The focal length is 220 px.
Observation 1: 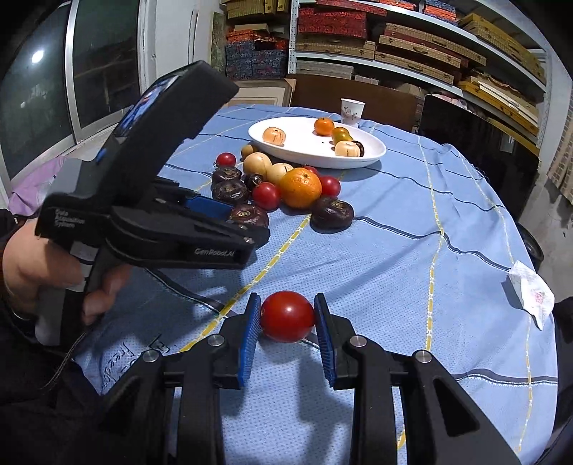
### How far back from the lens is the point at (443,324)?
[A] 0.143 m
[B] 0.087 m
A

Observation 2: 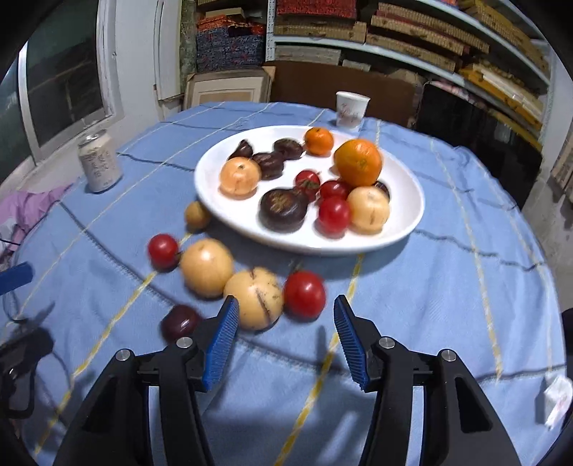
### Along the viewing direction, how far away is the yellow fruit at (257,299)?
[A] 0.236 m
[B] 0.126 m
B

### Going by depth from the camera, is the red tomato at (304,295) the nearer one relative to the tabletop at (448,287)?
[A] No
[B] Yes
B

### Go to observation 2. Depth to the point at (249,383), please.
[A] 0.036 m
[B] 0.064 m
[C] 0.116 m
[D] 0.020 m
C

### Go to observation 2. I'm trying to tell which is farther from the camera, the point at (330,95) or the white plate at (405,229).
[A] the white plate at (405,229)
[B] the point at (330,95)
B

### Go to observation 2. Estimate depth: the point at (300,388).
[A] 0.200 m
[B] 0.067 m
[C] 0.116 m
C

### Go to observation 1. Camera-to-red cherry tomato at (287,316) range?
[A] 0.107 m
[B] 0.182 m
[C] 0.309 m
A

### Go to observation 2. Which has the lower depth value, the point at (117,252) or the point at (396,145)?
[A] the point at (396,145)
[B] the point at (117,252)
B

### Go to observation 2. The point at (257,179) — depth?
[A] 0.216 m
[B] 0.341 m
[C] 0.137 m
A

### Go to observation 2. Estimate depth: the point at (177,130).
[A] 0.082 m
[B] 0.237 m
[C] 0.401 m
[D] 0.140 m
C

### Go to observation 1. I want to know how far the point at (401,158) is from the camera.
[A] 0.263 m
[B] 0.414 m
B

